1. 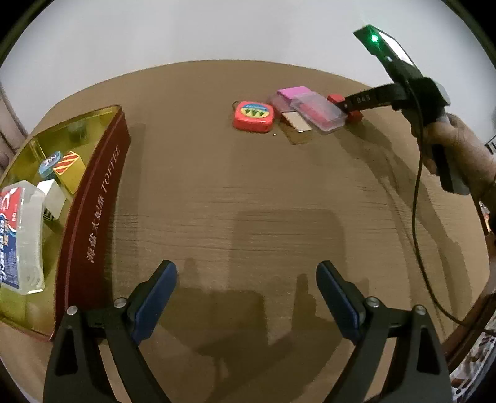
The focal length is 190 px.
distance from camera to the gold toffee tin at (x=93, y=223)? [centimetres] 11.7 cm
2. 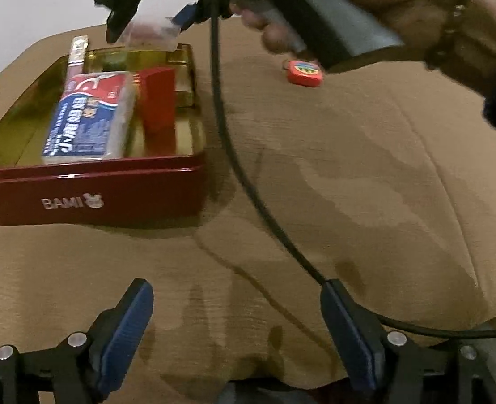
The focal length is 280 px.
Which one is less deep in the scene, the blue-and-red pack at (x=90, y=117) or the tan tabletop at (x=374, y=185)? the blue-and-red pack
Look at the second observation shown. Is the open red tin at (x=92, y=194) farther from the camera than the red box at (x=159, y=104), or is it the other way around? the red box
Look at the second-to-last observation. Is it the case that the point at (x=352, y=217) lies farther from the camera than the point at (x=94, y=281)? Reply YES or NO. YES
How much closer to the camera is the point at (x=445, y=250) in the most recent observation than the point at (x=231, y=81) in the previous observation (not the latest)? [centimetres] 5.4 cm
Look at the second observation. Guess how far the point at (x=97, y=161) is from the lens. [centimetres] 13.8 cm
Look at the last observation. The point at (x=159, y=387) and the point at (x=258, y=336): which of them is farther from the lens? the point at (x=258, y=336)
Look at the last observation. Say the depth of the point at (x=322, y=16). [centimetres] 9.4 cm
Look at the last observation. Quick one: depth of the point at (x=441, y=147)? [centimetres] 32.2 cm
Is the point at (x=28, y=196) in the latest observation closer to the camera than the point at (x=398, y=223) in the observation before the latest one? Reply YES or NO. YES
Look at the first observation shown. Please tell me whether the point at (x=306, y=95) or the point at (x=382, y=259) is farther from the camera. the point at (x=306, y=95)
